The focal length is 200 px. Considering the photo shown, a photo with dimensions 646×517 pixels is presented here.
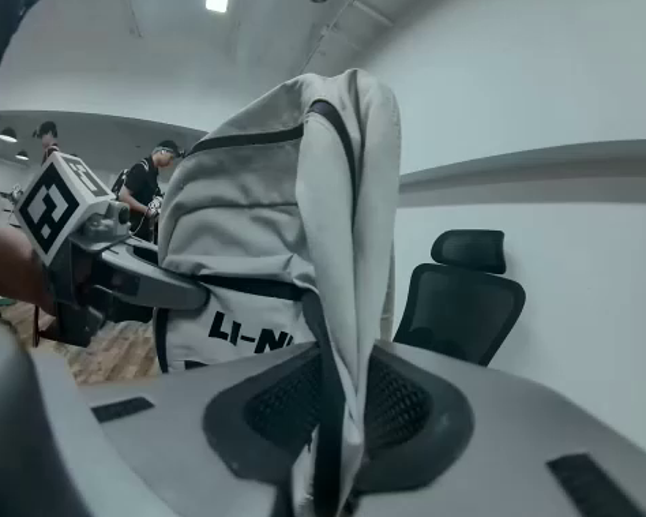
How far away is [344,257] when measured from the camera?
9.8cm

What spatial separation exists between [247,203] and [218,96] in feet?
9.99

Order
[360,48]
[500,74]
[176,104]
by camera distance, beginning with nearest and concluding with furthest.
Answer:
[500,74] → [360,48] → [176,104]

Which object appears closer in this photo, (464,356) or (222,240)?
(222,240)

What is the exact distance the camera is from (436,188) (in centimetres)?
97.7

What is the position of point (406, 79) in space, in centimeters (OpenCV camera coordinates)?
(53.4, -117.8, 98.7)

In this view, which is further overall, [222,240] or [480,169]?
[480,169]

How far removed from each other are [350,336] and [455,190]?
3.546 feet

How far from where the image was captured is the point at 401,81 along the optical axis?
1.04m

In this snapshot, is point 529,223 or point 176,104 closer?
point 529,223

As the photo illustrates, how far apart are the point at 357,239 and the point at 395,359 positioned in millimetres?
58

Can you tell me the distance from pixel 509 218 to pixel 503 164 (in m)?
0.23

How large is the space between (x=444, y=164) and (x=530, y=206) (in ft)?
1.36

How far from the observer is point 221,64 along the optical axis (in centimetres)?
192.9

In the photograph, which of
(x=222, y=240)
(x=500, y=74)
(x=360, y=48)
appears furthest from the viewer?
(x=360, y=48)

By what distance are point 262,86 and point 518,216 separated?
320.0 cm

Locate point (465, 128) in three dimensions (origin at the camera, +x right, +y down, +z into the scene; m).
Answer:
(0.617, -0.556, 0.660)

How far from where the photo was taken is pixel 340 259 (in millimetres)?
98

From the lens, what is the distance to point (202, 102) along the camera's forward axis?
6.526ft

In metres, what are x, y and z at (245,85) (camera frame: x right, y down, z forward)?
(-1.117, -2.271, 2.149)

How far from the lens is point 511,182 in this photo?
613 mm

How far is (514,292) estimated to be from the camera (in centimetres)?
52.1

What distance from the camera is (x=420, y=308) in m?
0.89
